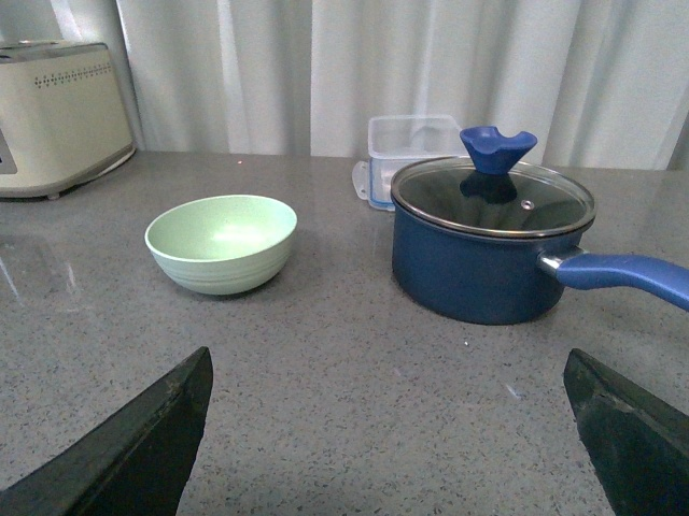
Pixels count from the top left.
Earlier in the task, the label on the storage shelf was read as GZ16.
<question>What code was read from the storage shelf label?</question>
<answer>The storage shelf label read GZ16.</answer>
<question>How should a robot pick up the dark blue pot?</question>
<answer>Grip it firmly by its long side handle and keep it level so the lid doesn't slide off.</answer>
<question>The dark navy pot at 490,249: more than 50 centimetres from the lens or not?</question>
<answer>No</answer>
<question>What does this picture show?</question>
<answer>A speckled grey surface holds a pale green bowl, a dark blue pot with a glass lid, a clear plastic container and a cream-coloured appliance, with a white curtain behind and dark gripper fingers in front.</answer>
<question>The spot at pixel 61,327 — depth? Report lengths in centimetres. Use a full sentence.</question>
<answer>The photo places the spot at pixel 61,327 at a depth of 34.5 centimetres.</answer>
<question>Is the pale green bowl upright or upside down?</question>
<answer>Upright</answer>
